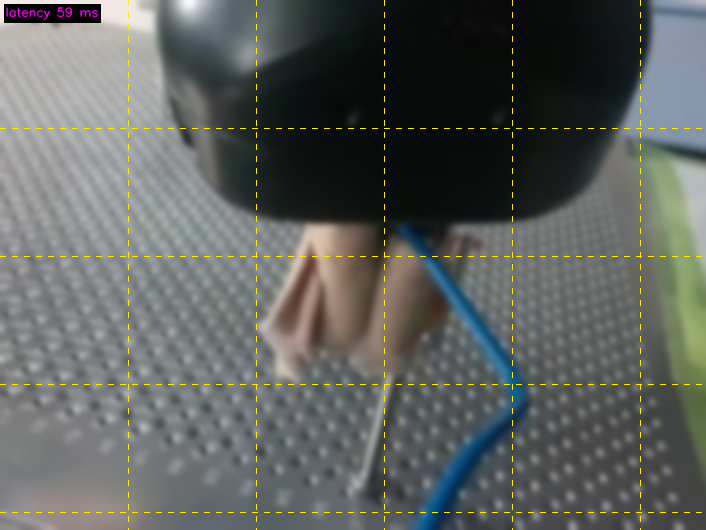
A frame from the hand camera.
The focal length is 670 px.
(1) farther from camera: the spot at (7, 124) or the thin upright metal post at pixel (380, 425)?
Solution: The spot at (7, 124) sits farther back.
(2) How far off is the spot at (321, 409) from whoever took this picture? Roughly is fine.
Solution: It's about 402mm away.
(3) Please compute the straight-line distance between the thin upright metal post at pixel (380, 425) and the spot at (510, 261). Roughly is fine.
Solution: I get 284mm.
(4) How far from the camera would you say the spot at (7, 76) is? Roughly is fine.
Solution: Around 739mm.
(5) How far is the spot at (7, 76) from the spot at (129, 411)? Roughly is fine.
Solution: Roughly 529mm in a straight line.
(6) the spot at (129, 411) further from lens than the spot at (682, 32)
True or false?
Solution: False.
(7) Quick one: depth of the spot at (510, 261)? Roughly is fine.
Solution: 578mm.
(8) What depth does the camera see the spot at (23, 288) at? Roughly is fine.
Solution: Maybe 451mm.
